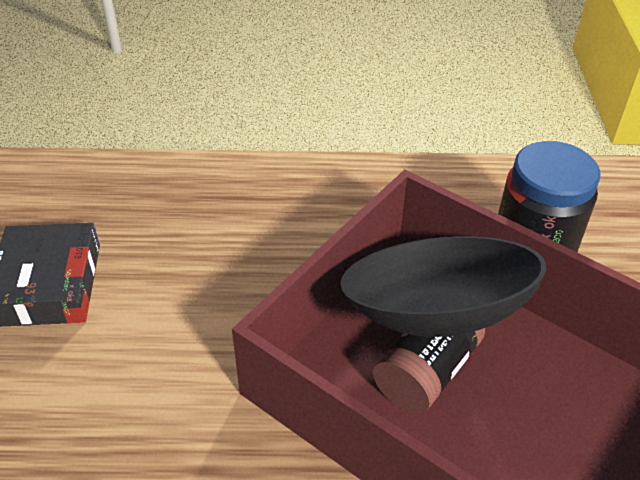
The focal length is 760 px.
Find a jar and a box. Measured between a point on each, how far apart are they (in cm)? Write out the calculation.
Jar: pixel (552, 191), depth ≈ 53.4 cm
Box: pixel (47, 273), depth ≈ 57.7 cm
Offset in the image plane ≈ 37.6 cm
Depth offset = 57.7 - 53.4 = 4.3 cm
Straight-line distance = √(offset in the image plane² + depth offset²) = √(37.6² + 4.3²) = 37.8 cm
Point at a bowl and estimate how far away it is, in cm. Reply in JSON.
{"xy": [444, 284], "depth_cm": 54.8}
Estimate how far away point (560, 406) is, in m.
0.528
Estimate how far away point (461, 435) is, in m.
0.512
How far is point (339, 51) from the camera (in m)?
2.082
